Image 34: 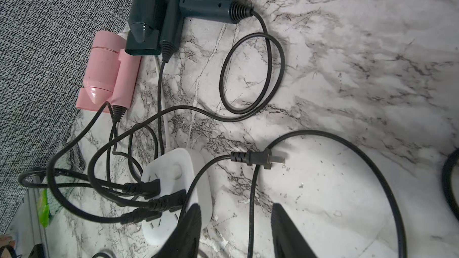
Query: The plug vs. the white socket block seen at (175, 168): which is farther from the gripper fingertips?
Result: white socket block
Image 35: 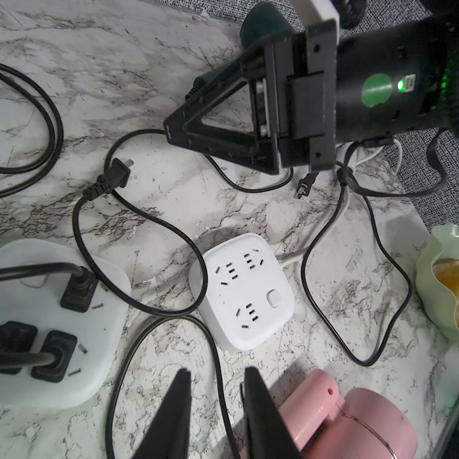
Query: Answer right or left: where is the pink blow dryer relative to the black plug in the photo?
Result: right
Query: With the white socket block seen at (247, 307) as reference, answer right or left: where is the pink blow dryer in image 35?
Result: right
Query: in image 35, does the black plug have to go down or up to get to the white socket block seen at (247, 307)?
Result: down
